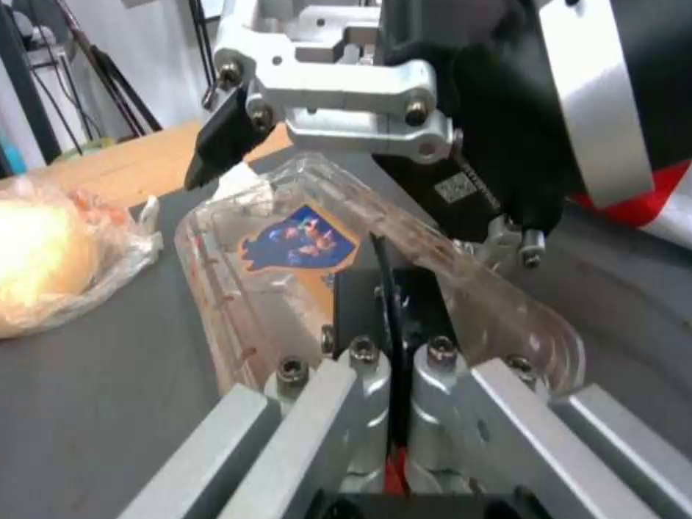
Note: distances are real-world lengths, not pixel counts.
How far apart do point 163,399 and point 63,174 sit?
407mm

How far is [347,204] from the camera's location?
10.85 inches

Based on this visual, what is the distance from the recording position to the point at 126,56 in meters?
2.29

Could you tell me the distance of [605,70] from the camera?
0.08 metres

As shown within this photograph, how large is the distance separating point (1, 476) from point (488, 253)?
0.21 metres

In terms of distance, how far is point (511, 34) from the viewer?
91 mm

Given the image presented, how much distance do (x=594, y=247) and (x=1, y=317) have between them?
34.8 centimetres

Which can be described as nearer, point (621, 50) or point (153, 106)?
point (621, 50)

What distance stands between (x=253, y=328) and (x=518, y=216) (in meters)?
0.14

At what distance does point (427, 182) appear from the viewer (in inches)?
4.63

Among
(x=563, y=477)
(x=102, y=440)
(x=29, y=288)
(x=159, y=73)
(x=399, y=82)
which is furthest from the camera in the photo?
(x=159, y=73)

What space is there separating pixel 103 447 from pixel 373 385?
0.439 feet

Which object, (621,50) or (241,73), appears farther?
(241,73)

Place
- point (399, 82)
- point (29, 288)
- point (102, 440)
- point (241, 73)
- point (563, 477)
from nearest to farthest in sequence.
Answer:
1. point (563, 477)
2. point (399, 82)
3. point (241, 73)
4. point (102, 440)
5. point (29, 288)

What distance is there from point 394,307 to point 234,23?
0.08 metres

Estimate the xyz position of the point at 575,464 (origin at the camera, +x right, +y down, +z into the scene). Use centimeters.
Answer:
(4.1, 2.8, 6.3)

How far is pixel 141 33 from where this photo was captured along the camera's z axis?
2.28m

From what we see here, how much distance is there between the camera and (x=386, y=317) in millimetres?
112

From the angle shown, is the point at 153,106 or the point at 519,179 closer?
the point at 519,179

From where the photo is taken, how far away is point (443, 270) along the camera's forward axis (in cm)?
20.7

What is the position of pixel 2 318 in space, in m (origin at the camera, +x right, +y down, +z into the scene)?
(-0.194, 0.025, 0.199)

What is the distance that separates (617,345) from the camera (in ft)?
0.54

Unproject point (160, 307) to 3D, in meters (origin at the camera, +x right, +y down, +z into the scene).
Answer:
(-0.114, 0.022, 0.218)
